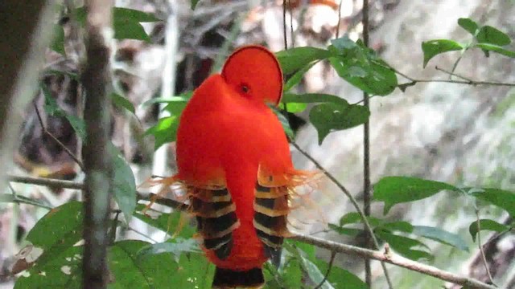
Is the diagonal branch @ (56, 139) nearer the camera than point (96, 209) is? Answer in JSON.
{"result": false}
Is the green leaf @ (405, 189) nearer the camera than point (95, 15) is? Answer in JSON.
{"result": false}
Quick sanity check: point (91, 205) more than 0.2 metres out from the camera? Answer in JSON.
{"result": true}
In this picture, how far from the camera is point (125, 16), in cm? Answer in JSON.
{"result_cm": 89.4}
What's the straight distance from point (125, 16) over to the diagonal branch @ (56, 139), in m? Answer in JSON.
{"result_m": 0.174}
